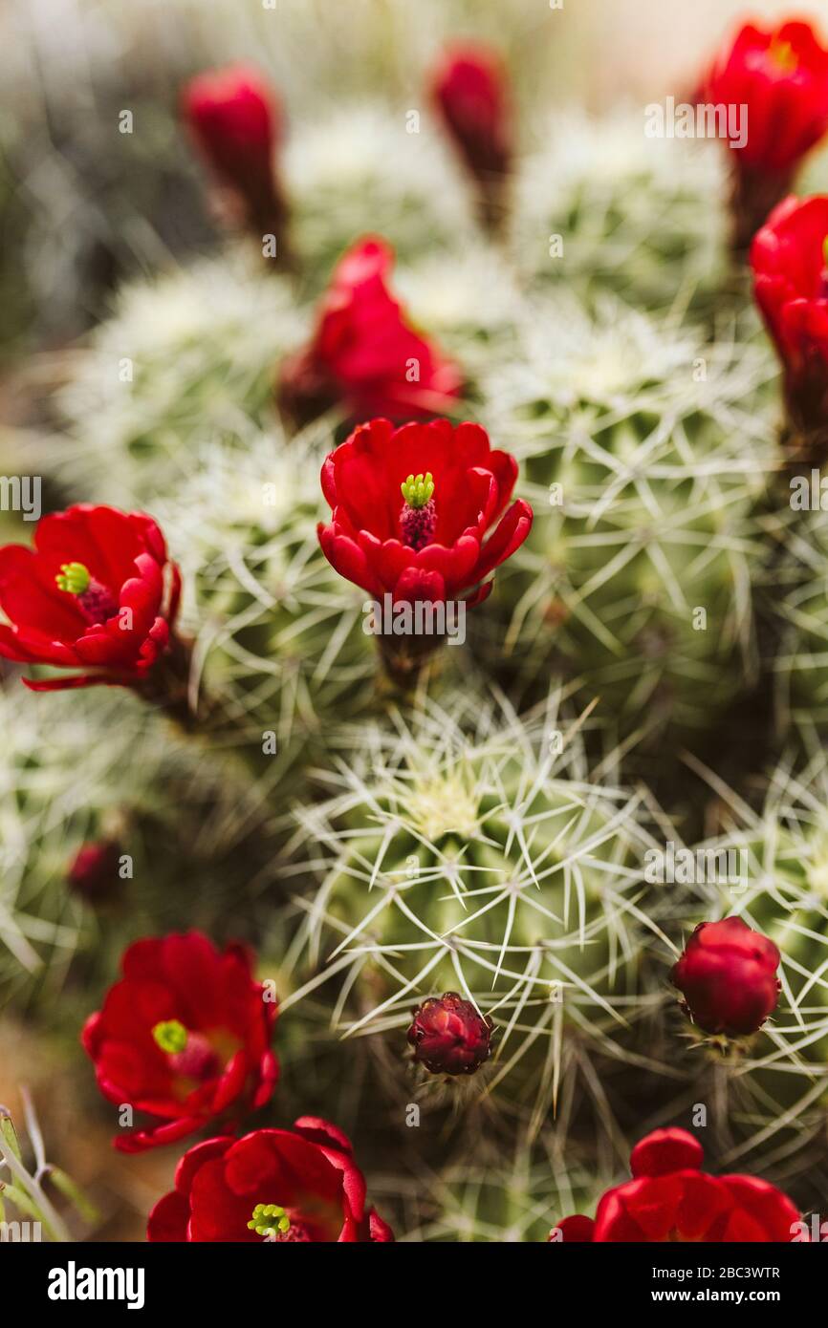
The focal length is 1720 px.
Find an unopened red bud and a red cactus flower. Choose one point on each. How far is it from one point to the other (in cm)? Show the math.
Unopened red bud: pixel (729, 977), depth ≈ 29.6 cm
Red cactus flower: pixel (685, 1201), depth ≈ 30.4 cm
Gap in the image plane ≈ 4.1 cm
Depth gap = 30.4 - 29.6 = 0.8 cm
Straight-line distance = √(gap in the image plane² + depth gap²) = √(4.1² + 0.8²) = 4.2 cm
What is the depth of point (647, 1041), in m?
0.344
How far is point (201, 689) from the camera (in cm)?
35.3
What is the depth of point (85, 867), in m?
0.366
